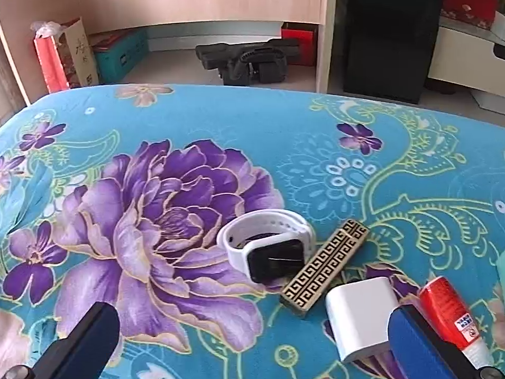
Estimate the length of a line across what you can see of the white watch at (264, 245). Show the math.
True size ≈ 5.8 cm
Edge pixels: (233, 267), (305, 219)
Size in the image = √((305 − 233)² + (267 − 219)²) = 87 px
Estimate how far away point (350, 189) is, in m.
0.260
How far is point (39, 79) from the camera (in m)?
1.118
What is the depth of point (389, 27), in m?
0.961
